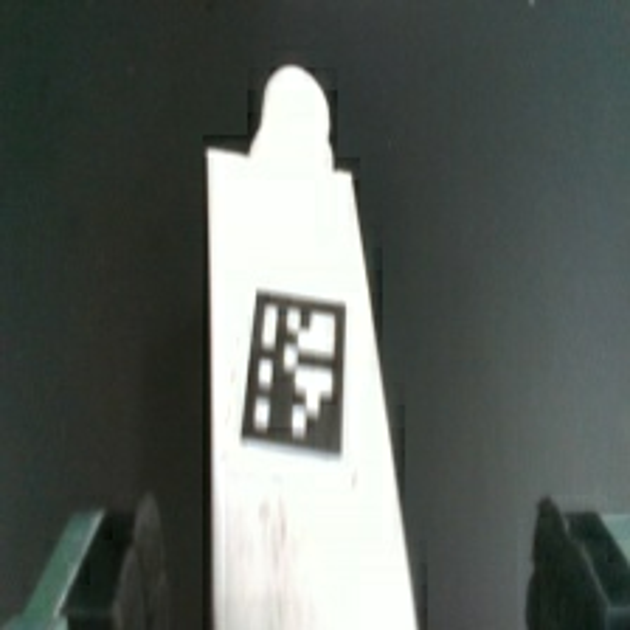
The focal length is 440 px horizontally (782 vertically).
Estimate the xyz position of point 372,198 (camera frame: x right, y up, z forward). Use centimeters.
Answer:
(1.8, 2.1, 15.1)

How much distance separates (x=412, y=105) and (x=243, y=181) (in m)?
0.083

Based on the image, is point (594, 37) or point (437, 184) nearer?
point (437, 184)

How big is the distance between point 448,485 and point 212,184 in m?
0.076

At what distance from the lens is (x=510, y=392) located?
0.130 m

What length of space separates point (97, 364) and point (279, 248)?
0.066 m

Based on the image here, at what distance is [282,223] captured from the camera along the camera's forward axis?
102 mm

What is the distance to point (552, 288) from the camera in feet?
0.463

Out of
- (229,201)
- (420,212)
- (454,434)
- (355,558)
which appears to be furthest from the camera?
(420,212)

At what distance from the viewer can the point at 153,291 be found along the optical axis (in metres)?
0.139

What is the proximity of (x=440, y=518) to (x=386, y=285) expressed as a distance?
4.4 cm

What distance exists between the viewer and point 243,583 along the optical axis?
0.077 meters

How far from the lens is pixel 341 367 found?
0.090 m

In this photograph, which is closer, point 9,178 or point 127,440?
point 127,440

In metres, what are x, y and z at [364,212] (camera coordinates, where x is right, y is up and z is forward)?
(0.015, 0.019, 0.149)

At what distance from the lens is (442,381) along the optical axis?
0.428 feet

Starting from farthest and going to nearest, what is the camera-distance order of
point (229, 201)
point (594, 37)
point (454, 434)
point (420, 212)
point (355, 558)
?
point (594, 37)
point (420, 212)
point (454, 434)
point (229, 201)
point (355, 558)

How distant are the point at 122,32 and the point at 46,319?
0.075m

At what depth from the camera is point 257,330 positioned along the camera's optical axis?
9.2 centimetres

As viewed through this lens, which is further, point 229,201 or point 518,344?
point 518,344

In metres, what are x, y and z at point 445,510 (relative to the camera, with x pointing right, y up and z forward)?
(0.034, -0.030, 0.118)

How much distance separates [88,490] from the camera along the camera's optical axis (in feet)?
0.388
